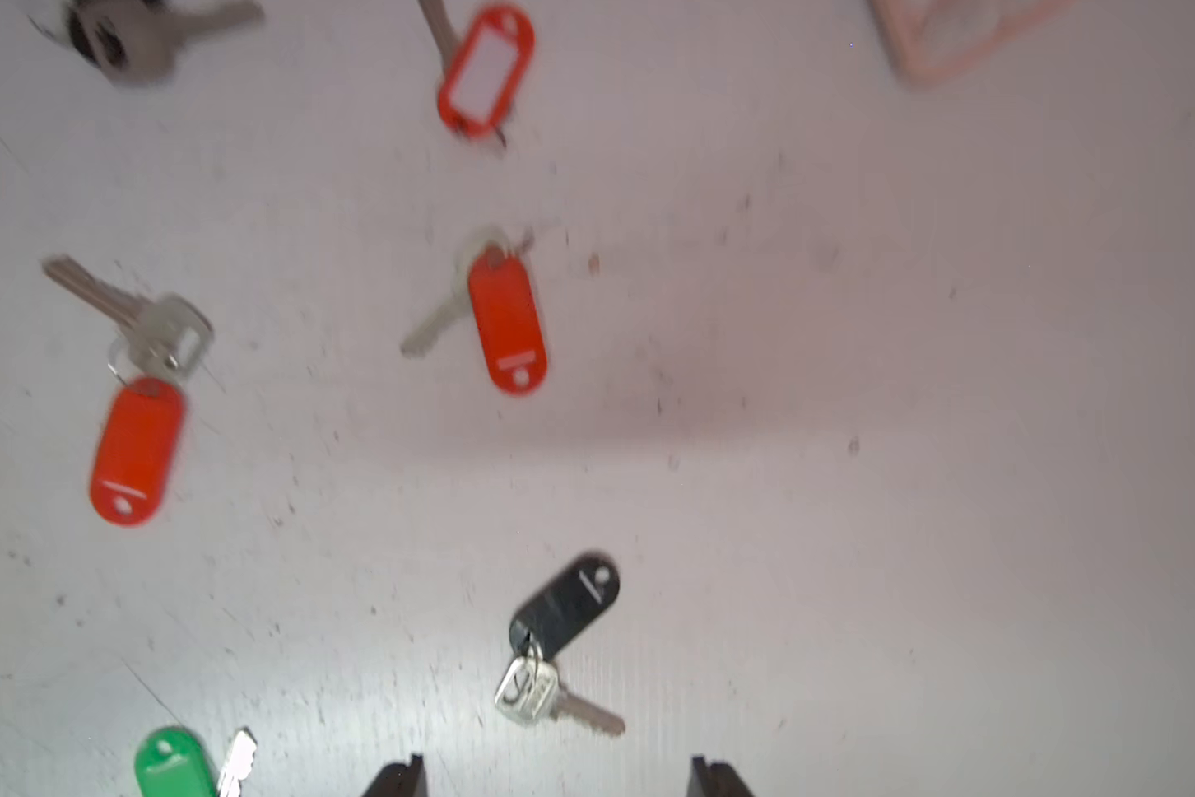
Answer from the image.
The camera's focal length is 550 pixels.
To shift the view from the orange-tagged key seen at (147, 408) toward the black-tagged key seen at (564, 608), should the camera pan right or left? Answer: right
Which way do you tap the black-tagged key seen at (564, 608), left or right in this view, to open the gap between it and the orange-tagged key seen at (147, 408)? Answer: right
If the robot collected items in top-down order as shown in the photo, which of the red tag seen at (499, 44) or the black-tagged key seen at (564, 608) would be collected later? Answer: the black-tagged key
